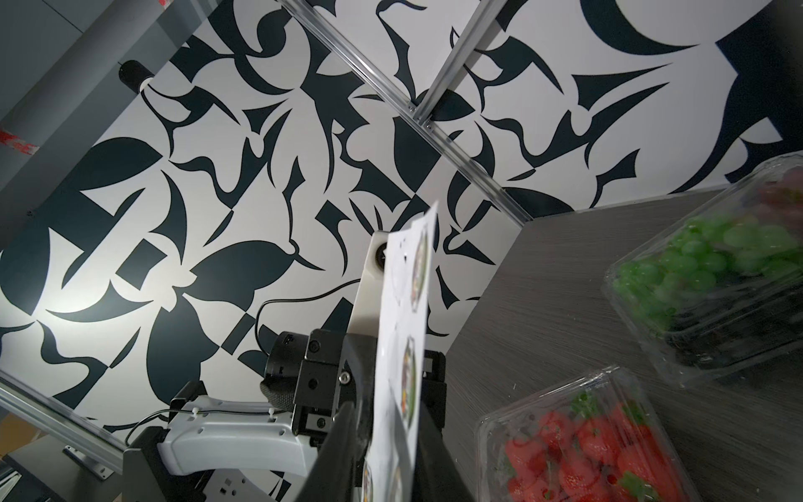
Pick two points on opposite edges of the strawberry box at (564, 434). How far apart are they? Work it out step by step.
Physical span ≈ 19.9 cm
Edges: (476, 434), (666, 434)
Apparent span = 666 - 476 = 190 px
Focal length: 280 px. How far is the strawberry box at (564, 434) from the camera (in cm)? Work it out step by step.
Depth = focal length · physical span / apparent span = 280 · 19.9 / 190 = 29.3 cm
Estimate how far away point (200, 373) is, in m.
0.66
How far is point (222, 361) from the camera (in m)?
0.67
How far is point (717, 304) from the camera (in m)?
0.26
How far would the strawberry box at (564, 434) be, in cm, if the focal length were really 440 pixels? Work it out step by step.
Depth = focal length · physical span / apparent span = 440 · 19.9 / 190 = 46.1 cm
